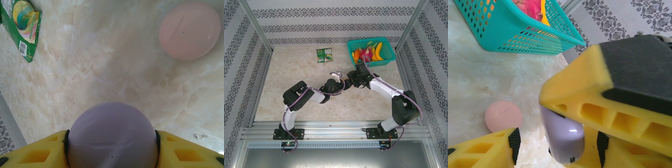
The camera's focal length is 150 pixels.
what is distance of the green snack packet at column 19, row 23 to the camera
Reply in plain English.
12.1 inches from the camera.
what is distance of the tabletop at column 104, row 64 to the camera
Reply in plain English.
9.0 inches from the camera.
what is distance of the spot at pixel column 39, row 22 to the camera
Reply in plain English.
12.0 inches from the camera.
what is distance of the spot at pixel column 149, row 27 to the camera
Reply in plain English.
6.6 inches from the camera.
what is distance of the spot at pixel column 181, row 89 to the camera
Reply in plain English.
6.5 inches from the camera.
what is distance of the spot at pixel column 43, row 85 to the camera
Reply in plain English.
15.0 inches from the camera.
